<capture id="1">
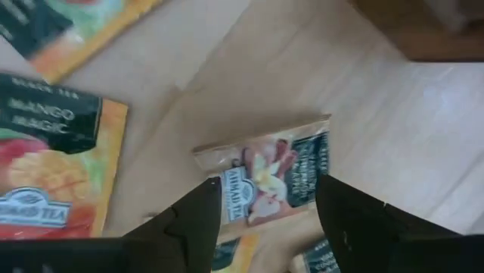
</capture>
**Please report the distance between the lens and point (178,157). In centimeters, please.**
12.5

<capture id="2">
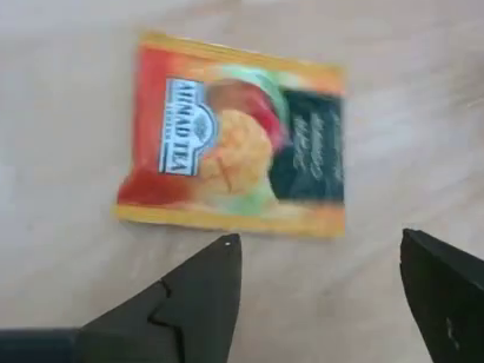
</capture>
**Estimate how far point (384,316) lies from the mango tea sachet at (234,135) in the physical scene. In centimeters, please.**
8.0

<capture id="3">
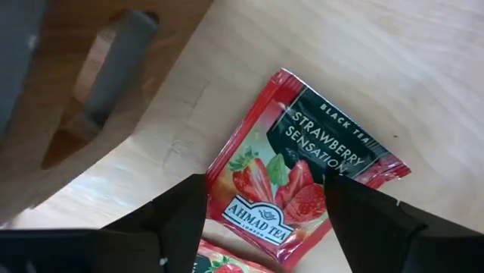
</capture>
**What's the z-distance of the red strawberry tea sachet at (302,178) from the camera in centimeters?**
10.2

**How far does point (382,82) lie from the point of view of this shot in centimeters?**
9.5

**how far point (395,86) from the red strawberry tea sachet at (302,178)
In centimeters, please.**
5.2

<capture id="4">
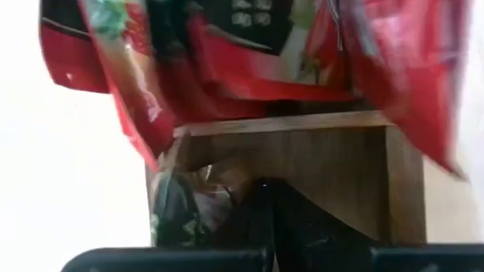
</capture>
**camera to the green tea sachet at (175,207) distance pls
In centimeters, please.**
10.1

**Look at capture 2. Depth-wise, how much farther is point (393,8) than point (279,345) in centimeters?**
2.8

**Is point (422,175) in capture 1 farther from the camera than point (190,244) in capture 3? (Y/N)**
Y

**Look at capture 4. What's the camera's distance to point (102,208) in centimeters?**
14.6

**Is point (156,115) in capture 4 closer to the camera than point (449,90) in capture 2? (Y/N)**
Y

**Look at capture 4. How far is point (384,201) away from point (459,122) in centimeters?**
3.9

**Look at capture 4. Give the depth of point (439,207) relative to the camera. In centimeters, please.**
10.0

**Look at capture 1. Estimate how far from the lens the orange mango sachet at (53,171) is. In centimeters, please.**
11.3

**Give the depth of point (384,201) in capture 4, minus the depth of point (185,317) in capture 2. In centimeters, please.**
4.1

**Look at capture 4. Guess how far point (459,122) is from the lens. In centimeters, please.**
9.9

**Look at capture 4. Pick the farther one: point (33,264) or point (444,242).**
point (33,264)

